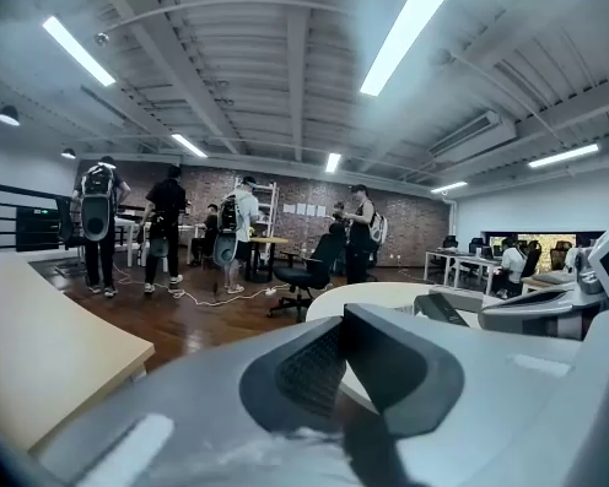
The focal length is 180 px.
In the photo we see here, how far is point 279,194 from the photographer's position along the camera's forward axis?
467.6cm

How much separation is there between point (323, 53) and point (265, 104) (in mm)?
1417

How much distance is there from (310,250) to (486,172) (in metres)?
4.96

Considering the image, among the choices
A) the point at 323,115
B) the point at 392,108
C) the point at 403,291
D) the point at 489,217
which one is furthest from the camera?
the point at 489,217

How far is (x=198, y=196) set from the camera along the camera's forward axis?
15.046 ft

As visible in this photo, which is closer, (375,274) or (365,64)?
(365,64)

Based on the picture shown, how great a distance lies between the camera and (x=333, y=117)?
253.1 centimetres

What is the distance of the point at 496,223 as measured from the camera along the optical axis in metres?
3.13

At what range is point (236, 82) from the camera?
2.00 metres

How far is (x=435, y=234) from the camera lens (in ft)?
15.31

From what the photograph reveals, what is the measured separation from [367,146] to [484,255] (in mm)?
3103

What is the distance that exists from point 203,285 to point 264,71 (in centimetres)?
296.4

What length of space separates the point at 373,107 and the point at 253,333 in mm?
3097

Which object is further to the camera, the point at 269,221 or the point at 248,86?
the point at 269,221

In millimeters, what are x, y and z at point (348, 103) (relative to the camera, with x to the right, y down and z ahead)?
(550, -1966, 2107)

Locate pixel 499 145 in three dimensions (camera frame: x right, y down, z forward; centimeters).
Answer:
(314.3, -153.6, 173.0)

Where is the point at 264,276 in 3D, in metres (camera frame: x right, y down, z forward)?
(-0.717, 0.597, 3.386)

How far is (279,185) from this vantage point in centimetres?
466.2

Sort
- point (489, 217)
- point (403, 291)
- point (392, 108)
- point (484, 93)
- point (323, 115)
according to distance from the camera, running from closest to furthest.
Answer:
1. point (403, 291)
2. point (484, 93)
3. point (392, 108)
4. point (323, 115)
5. point (489, 217)

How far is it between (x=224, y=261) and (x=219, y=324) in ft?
2.84

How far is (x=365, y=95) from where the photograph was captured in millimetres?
1845

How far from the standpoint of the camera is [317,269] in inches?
78.18

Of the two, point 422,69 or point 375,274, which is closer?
point 422,69
